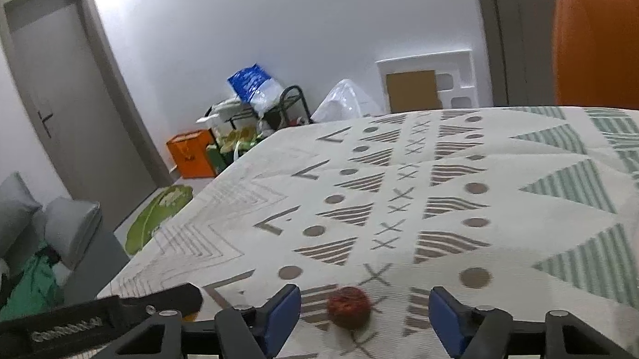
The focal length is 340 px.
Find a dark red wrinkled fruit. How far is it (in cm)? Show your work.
Position in the image: (349, 307)
Edges: (339, 289), (358, 328)
Span in the image = √((358 - 339)² + (328 - 289)²) = 43 px
True span ≈ 2.6 cm
Distance from the camera = focal length · true span / span in the image = 340 · 2.6 / 43 = 20.6 cm
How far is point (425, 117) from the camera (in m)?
0.406
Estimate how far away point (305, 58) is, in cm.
168.0
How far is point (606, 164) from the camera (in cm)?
24.2
